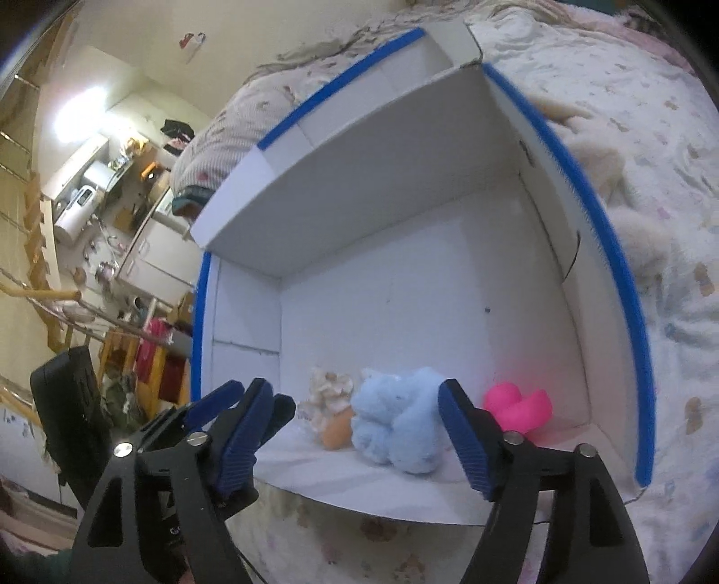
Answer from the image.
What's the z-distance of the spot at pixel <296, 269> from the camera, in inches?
I'd estimate 14.1 in.

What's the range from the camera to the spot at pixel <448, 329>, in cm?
It's 21.4 cm away.

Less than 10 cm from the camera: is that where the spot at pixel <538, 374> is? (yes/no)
no

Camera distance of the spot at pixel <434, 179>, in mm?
Close to 213 mm.

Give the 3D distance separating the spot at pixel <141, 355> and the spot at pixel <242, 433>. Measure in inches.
Around 84.4 in, point to point.

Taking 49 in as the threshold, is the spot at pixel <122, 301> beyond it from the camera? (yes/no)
yes

